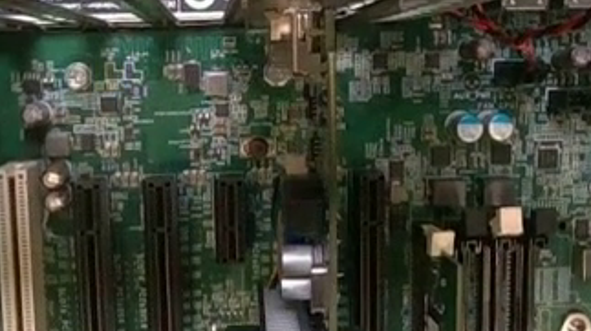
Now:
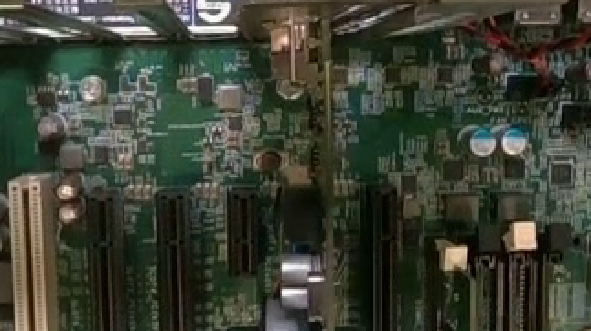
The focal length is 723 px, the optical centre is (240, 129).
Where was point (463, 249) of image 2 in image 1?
[450, 234]
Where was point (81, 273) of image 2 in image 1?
[68, 261]
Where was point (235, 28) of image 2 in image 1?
[221, 14]
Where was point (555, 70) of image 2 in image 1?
[541, 55]
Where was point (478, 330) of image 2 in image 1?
[464, 314]
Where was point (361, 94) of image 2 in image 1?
[348, 80]
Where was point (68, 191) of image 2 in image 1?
[54, 178]
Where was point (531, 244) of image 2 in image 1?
[517, 229]
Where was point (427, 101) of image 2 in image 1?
[414, 87]
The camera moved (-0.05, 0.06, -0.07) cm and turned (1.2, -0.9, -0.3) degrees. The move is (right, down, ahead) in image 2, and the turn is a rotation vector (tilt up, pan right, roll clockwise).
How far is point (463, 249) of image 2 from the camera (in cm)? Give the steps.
Same point in image 1: (450, 234)
Lens distortion: small
Without the rotation = (450, 234) rotated by (-1.2, 0.9, 0.3) degrees = (462, 251)
Parallax in y = 251 - 249 = 2 px, too small to triangulate
Depth by eye ≈ 19.9 cm
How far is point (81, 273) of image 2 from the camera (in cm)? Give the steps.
Same point in image 1: (68, 261)
Lens distortion: small
Without the rotation = (68, 261) rotated by (-1.2, 0.9, 0.3) degrees = (79, 275)
Parallax in x = 79 - 81 = -2 px, too small to triangulate
Depth by eye ≈ 21.6 cm
